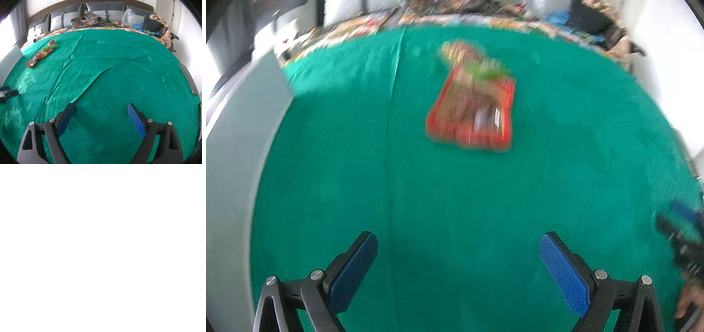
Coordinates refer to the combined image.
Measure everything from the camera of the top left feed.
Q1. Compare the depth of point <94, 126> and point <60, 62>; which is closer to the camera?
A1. point <94, 126>

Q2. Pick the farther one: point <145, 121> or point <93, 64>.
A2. point <93, 64>

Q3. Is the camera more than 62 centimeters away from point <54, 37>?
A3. nope

